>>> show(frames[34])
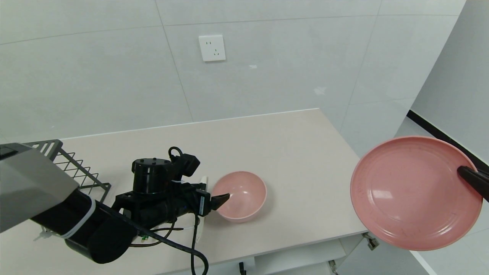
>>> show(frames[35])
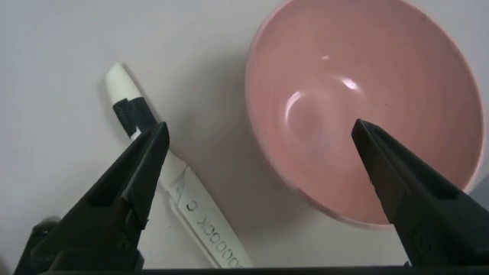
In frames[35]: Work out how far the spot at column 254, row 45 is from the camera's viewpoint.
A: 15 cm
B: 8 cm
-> A
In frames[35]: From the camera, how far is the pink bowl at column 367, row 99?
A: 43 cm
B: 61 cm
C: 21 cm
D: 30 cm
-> C
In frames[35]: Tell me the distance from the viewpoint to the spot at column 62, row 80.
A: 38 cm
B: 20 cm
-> B
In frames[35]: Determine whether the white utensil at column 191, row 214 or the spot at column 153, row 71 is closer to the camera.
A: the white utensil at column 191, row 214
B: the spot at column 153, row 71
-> A
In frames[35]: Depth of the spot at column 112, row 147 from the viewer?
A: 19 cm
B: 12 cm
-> A
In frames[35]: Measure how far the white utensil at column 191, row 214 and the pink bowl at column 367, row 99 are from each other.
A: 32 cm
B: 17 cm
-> B
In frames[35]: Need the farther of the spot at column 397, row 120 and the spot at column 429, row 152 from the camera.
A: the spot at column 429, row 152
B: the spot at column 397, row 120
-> B
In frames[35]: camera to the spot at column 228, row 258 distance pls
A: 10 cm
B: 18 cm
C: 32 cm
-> B
